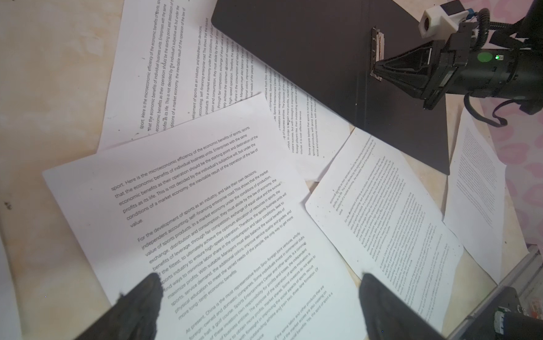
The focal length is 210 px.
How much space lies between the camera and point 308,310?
9.06 inches

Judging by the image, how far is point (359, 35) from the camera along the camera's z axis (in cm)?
36.6

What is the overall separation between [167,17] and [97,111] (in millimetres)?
121

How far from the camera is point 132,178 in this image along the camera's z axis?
172mm

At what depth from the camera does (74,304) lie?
0.142 metres

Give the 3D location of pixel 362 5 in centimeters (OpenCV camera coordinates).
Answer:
(16.6, -28.4, 38.8)

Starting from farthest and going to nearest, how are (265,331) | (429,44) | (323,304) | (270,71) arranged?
(429,44)
(270,71)
(323,304)
(265,331)

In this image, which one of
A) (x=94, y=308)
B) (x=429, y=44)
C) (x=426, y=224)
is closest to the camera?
(x=94, y=308)

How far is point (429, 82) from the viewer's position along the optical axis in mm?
305

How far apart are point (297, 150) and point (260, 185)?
0.068m

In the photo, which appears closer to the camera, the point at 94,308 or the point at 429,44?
the point at 94,308

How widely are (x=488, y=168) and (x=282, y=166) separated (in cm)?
55.9

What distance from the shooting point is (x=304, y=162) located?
10.33 inches

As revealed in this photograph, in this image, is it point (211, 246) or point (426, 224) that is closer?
point (211, 246)

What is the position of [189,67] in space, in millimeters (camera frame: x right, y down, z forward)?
(-88, -102, 214)

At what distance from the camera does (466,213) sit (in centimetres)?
42.7

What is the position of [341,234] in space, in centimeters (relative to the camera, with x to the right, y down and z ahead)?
(8.8, 7.7, 27.0)

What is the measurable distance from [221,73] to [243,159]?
0.312 ft

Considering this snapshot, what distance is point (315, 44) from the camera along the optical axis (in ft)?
1.011

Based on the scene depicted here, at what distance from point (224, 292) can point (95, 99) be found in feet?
0.648

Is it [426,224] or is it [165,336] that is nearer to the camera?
[165,336]

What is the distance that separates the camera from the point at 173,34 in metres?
0.212

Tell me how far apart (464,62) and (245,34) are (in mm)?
275
